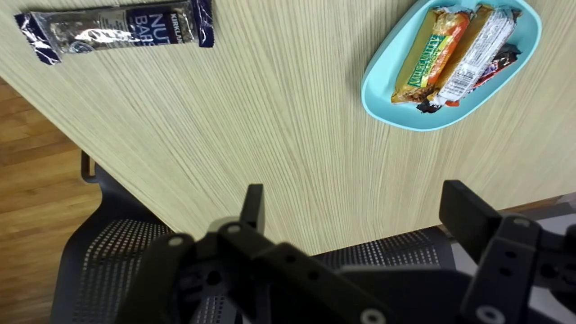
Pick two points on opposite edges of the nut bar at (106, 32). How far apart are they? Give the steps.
True span ~ 16.4 cm
Opposite edges: (26, 39), (213, 24)
Span in the image = sqrt((213 - 26)**2 + (39 - 24)**2) = 188 px
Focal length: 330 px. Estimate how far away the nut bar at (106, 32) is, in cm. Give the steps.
Distance = focal length * true span / span in the image = 330 * 16.4 / 188 = 28.8 cm
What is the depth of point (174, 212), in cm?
56.5
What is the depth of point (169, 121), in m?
0.411
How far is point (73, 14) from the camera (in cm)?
28.9
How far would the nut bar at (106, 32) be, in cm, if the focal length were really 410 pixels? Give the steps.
Distance = focal length * true span / span in the image = 410 * 16.4 / 188 = 35.8 cm
